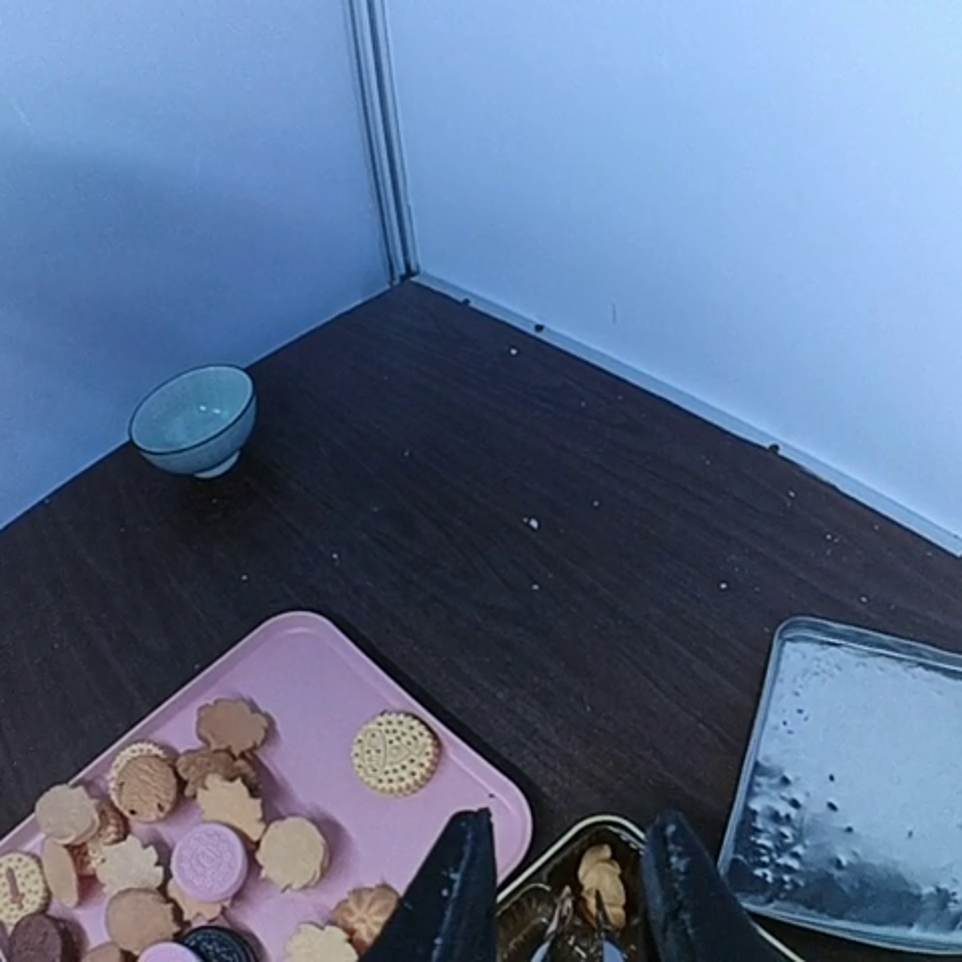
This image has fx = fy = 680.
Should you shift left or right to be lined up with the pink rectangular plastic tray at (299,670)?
Going by the photo, left.
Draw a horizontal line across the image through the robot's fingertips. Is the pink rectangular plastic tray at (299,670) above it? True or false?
True.
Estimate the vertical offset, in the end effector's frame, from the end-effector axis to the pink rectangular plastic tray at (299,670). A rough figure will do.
Move the gripper 18 centimeters down.
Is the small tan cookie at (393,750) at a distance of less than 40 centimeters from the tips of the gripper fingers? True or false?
true
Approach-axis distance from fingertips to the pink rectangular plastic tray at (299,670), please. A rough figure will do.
Approx. 24 centimeters.
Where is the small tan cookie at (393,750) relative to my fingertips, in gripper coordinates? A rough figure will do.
It's 9 centimeters left, 19 centimeters down and 19 centimeters forward in the gripper's frame.
